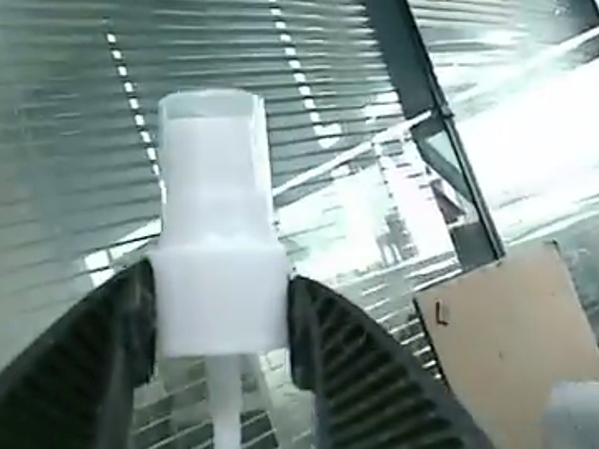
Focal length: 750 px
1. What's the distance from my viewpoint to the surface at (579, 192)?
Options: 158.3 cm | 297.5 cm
158.3 cm
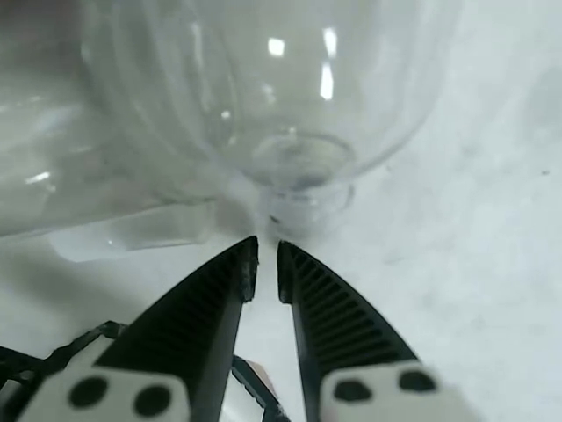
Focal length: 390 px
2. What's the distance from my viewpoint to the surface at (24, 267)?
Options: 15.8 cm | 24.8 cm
15.8 cm
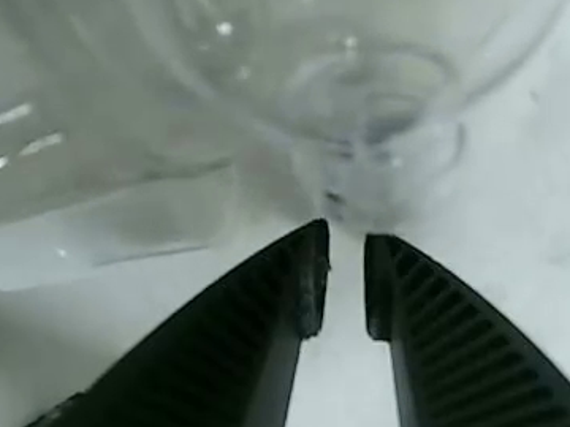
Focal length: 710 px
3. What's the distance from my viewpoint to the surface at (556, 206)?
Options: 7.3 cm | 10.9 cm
10.9 cm
